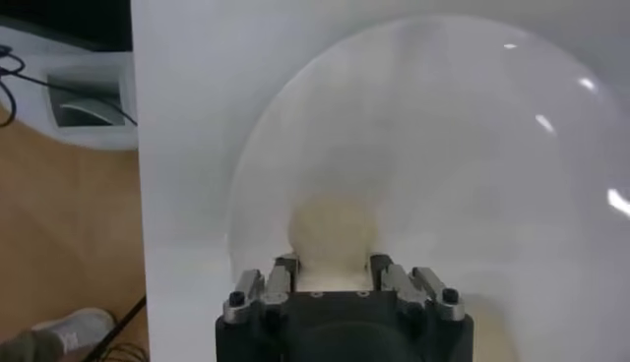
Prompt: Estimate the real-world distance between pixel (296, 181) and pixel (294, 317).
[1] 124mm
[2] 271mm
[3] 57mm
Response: 1

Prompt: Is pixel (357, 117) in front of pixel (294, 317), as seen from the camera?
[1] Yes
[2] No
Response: 2

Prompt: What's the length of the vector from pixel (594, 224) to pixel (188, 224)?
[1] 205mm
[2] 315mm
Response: 2

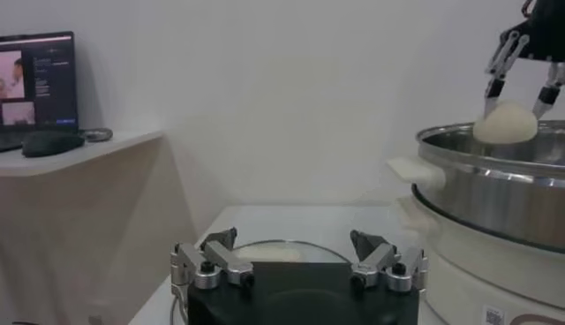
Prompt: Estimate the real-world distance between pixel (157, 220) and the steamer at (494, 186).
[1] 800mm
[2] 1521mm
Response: 1

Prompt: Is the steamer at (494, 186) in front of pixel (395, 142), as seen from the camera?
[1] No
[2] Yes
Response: 2

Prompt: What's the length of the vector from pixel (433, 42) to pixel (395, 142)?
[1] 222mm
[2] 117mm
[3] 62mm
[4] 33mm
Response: 1

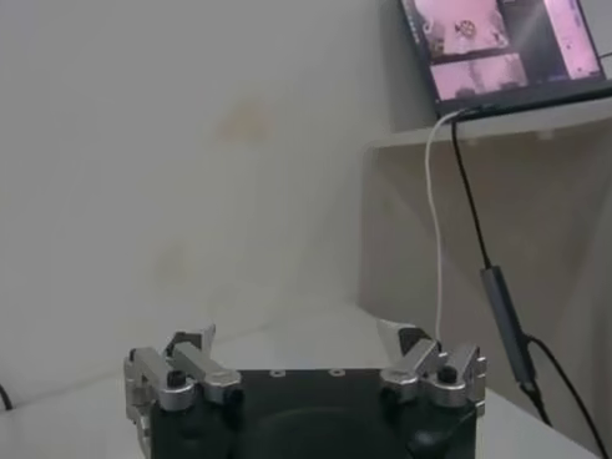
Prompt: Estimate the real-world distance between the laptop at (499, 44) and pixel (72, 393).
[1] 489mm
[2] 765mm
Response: 2

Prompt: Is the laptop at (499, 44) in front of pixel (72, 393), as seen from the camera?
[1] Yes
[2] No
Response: 2

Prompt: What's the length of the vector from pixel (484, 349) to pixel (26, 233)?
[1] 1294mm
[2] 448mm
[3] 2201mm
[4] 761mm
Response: 4

